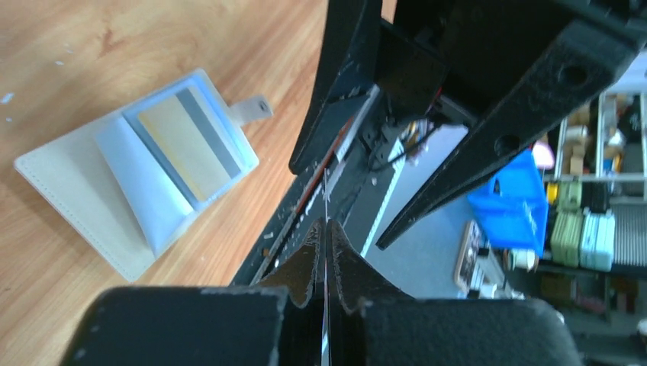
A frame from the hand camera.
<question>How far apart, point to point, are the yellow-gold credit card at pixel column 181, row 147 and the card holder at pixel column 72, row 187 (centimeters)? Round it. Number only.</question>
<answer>8</answer>
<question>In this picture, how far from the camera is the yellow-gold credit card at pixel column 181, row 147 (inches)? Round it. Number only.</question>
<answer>11</answer>
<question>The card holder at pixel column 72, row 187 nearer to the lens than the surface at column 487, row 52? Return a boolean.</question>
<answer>false</answer>
